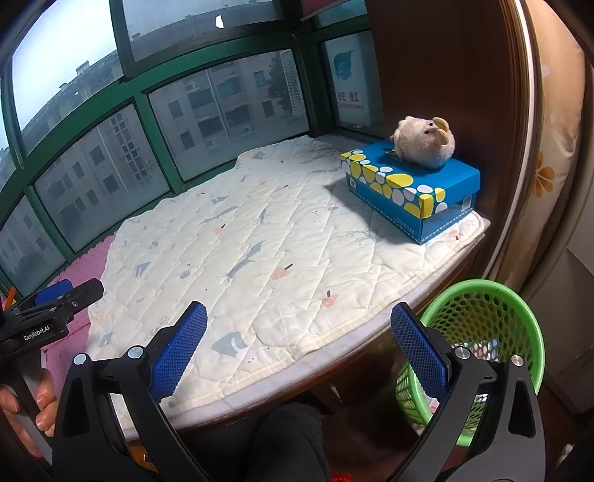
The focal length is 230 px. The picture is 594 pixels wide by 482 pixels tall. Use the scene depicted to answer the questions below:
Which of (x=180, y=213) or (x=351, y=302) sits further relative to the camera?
(x=180, y=213)

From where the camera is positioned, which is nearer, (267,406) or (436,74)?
(267,406)

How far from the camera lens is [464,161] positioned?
0.31m

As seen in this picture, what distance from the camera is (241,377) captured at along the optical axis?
226 mm

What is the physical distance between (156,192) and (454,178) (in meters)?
0.89

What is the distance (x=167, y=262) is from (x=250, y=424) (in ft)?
1.19

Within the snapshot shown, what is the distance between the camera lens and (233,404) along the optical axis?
205 mm

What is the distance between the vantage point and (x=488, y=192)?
11.57 inches

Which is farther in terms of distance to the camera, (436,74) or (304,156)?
(304,156)

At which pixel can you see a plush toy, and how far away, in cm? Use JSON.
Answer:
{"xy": [423, 145], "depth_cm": 27.0}

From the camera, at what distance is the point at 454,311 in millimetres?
333

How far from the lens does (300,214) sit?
447 mm

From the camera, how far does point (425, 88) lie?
11.96 inches

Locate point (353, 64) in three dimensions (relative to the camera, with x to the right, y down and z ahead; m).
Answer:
(0.250, -0.792, 0.788)

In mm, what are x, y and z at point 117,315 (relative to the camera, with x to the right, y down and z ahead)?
(-368, 155, 338)

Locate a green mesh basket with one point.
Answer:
(483, 334)

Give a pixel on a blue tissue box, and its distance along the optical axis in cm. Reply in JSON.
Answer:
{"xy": [412, 189], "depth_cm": 27.4}

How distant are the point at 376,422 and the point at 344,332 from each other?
0.58m

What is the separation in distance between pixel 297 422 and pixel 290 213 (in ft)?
1.30

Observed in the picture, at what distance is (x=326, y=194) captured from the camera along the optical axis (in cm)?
48.2
